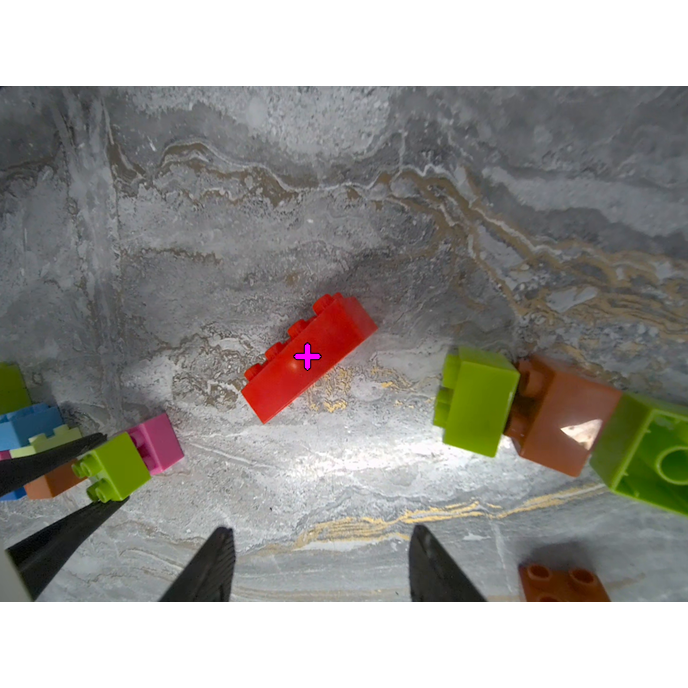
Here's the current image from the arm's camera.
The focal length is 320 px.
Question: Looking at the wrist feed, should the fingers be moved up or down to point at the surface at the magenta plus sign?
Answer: Going by the hand-eye camera, the hand must shift toward the surface at the magenta plus sign up.

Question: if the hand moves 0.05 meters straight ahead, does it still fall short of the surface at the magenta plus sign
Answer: yes

